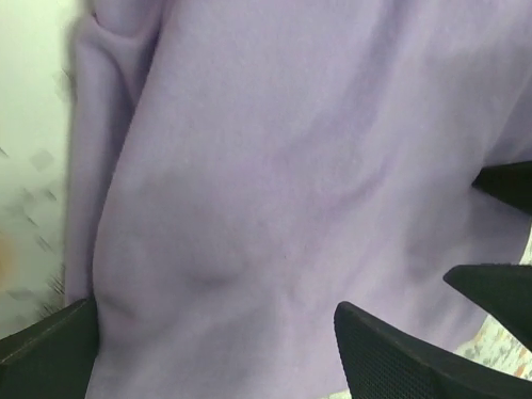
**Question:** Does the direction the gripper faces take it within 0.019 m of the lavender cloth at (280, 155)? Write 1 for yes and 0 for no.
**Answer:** 0

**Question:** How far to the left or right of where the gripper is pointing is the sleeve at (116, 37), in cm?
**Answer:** left: 2.9 cm

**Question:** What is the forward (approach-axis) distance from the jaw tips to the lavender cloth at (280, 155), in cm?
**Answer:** 5.3 cm

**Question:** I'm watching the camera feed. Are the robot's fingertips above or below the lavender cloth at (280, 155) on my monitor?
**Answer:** below

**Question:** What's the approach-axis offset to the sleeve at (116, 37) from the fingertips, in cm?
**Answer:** 4.6 cm

